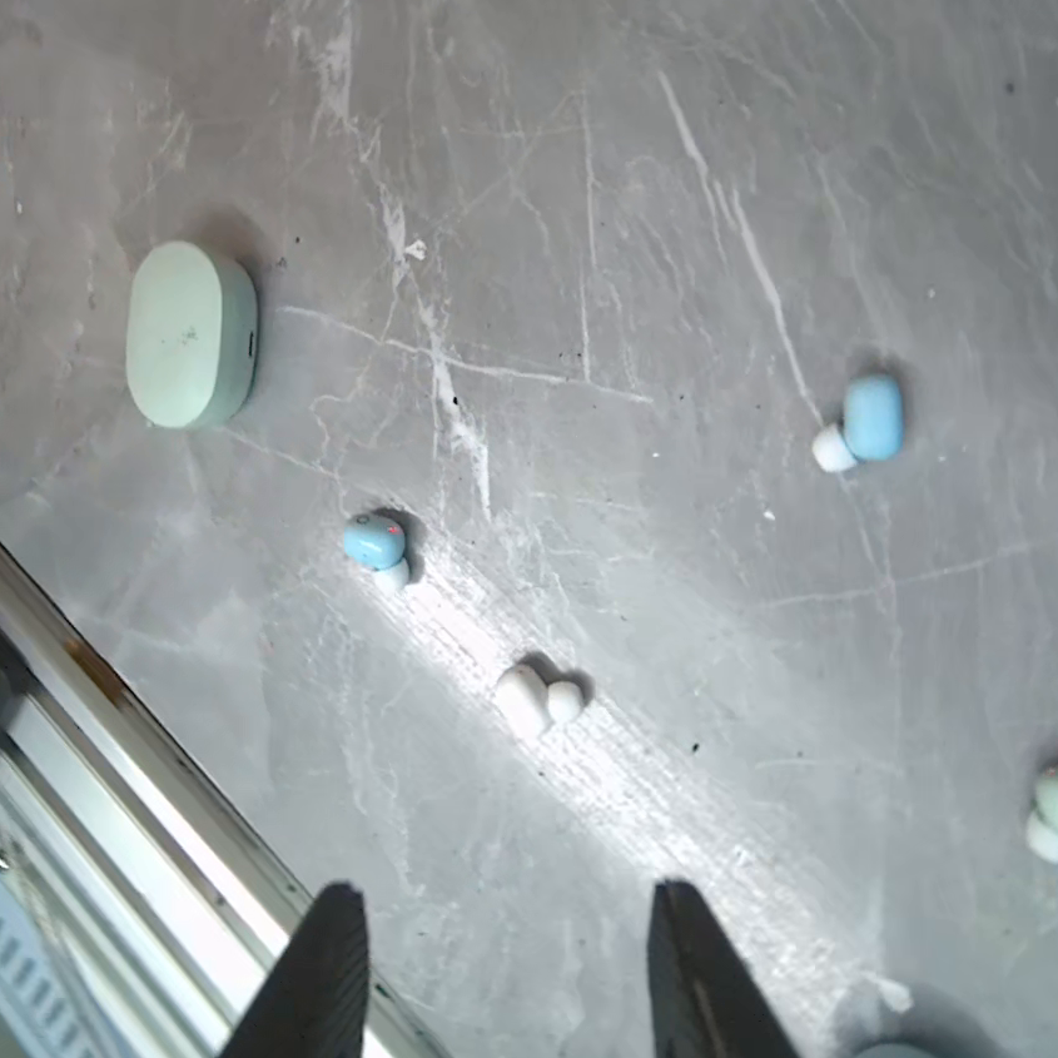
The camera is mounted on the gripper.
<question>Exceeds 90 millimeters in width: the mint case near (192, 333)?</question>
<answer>no</answer>
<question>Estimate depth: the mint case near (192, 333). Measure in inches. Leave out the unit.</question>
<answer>11.1</answer>
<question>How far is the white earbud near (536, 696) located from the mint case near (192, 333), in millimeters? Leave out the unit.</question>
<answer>158</answer>
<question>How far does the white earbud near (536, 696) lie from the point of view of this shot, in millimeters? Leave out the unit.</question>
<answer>258</answer>
